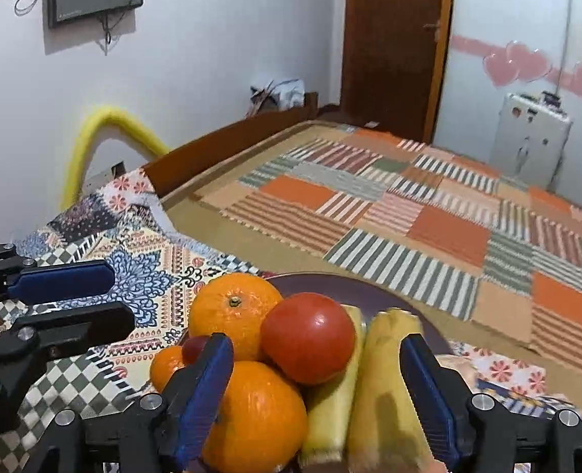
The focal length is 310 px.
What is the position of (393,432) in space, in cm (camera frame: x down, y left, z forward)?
(8.0, -4.2, 10.7)

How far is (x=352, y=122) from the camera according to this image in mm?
2587

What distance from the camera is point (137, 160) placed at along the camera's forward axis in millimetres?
1321

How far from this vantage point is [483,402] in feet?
0.213

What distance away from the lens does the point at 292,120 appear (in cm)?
119.5

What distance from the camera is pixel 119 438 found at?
56mm

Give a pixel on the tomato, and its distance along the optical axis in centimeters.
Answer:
(309, 338), 14.5 centimeters

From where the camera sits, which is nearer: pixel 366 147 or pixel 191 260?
pixel 191 260

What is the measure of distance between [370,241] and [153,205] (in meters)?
0.487

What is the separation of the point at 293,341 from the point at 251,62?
76.73 inches

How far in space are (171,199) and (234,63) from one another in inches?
48.13

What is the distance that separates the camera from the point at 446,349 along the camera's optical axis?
0.191 metres

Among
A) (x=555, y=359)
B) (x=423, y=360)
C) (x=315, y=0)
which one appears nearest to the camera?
(x=423, y=360)

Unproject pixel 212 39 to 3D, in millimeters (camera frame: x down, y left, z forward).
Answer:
(-1051, 431, 1402)

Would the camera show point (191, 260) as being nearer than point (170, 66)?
Yes

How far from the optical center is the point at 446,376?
80 mm

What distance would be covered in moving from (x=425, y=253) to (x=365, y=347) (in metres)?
0.490

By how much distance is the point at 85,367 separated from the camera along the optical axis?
20.6 cm
